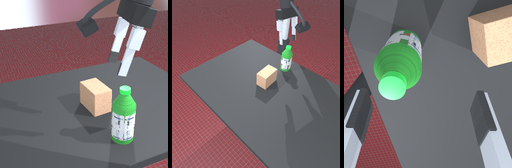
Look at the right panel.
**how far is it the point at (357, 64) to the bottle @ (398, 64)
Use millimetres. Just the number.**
1082

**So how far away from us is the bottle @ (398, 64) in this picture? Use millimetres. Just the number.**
192

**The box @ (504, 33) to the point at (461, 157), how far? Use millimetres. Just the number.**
387

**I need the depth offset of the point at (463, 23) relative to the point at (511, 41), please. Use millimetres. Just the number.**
69

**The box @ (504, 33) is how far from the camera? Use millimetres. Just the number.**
235

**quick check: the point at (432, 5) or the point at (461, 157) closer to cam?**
point at (432, 5)

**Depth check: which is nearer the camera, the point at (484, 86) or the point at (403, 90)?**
point at (403, 90)

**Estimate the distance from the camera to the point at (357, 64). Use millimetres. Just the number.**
1160

